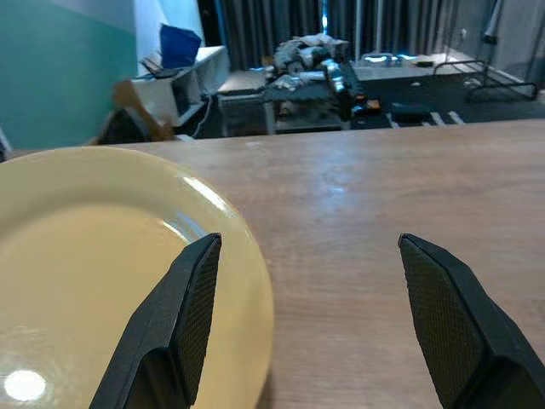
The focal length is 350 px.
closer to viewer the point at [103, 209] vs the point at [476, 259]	The point at [103, 209].
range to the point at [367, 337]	256 millimetres.
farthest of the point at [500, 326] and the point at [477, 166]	The point at [477, 166].
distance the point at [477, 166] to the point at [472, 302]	464 millimetres.
